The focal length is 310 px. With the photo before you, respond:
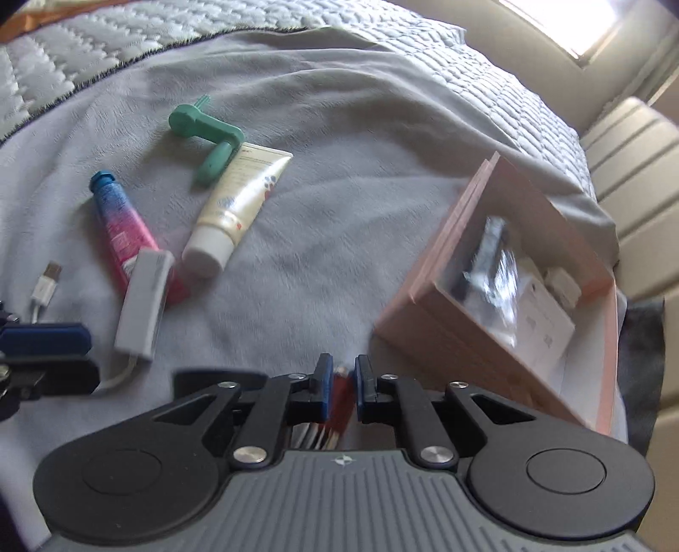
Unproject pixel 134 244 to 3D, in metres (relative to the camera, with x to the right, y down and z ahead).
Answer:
(-0.132, -0.027, 0.167)

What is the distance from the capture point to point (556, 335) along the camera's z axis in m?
0.220

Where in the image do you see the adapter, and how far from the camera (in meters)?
(144,297), 0.147 meters

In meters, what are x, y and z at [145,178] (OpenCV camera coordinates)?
(-0.154, -0.084, 0.200)

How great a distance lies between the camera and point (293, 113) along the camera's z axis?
0.909ft

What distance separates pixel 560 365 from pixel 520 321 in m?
0.099

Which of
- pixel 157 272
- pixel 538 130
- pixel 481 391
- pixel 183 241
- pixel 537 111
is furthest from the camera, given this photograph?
pixel 537 111

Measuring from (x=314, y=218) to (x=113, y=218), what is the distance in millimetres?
148

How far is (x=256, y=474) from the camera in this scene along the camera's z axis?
0.165 feet

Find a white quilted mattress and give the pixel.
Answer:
(106, 47)

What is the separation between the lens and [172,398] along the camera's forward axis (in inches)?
5.79

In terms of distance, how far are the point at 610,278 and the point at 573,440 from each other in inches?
12.62

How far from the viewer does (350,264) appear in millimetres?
226

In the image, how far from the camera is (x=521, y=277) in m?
0.236

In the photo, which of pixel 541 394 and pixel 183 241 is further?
pixel 183 241

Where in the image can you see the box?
(446, 272)

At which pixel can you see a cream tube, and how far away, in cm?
(238, 200), 19.9 cm

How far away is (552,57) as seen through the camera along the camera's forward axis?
3.931 feet

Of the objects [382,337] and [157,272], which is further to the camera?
[382,337]

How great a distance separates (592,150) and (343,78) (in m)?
0.936

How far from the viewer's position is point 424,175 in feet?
1.019

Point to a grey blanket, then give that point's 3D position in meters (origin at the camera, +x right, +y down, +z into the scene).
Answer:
[340,221], at (-0.003, -0.050, 0.239)
